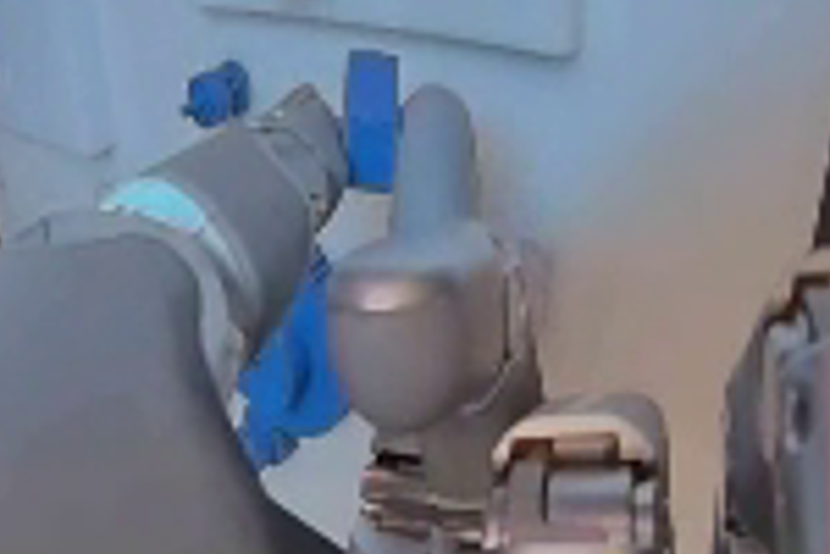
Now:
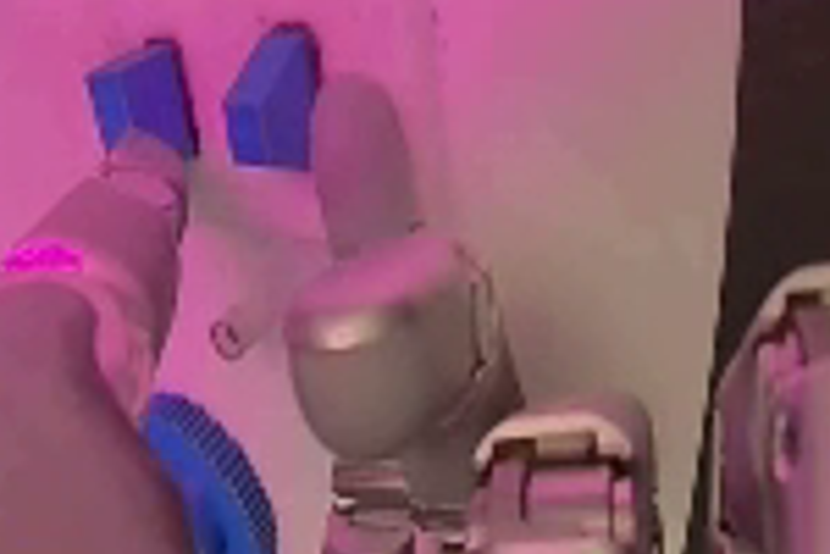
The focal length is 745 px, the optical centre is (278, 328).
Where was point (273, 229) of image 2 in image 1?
[411, 32]
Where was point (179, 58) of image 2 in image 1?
out of view
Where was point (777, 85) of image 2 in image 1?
out of view
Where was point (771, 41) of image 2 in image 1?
out of view
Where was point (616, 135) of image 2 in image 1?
out of view
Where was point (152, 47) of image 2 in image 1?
out of view
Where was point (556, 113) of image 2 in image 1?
out of view
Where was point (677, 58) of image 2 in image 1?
out of view
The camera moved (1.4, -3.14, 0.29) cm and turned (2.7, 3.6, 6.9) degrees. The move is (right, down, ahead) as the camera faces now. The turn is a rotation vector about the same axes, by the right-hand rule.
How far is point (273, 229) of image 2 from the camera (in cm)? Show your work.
Same point in image 1: (411, 32)
Lens distortion: too large to triangulate
Depth by eye ≈ 16.2 cm
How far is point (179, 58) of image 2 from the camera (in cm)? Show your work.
Same point in image 1: out of view, so can't triangulate
Depth by eye ≈ 15.4 cm
